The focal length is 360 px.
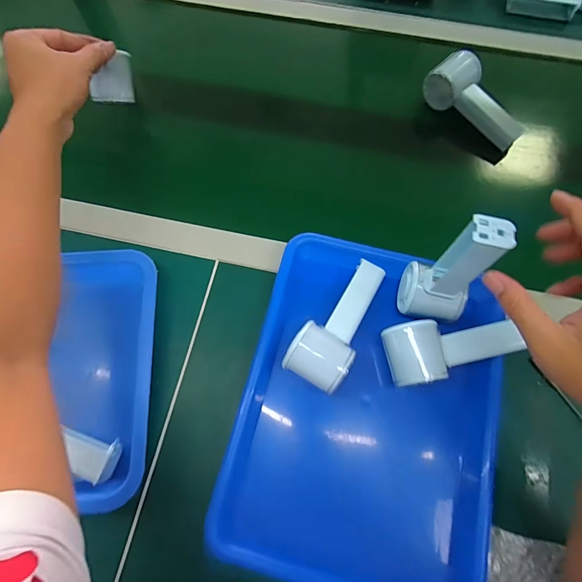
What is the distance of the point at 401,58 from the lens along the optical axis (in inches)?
28.32

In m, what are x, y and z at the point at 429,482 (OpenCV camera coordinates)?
(0.140, 0.194, 0.369)

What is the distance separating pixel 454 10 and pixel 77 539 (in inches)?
35.64

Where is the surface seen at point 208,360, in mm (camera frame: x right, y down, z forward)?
(-93, 79, 412)

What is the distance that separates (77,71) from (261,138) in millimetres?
555

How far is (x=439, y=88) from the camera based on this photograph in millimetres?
520

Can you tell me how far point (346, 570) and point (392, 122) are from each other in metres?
0.754

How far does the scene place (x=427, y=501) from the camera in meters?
0.363

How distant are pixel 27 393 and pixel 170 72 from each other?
0.765 meters

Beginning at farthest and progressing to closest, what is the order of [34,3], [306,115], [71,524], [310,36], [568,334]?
[34,3] > [306,115] > [310,36] > [568,334] > [71,524]

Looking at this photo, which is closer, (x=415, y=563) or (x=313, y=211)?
(x=415, y=563)

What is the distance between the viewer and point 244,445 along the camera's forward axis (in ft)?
1.197

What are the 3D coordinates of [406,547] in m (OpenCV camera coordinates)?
(0.112, 0.249, 0.352)

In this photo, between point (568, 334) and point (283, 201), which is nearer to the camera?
point (568, 334)

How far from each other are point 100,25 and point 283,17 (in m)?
0.351

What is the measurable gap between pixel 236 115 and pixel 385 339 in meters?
0.711

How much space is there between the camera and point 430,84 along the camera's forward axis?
0.527 m

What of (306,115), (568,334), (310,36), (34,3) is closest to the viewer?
(568,334)

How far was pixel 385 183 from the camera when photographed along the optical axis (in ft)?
2.565

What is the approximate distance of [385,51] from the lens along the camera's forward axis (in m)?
0.724

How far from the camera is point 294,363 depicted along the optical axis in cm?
35.6

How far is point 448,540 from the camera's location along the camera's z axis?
1.114ft
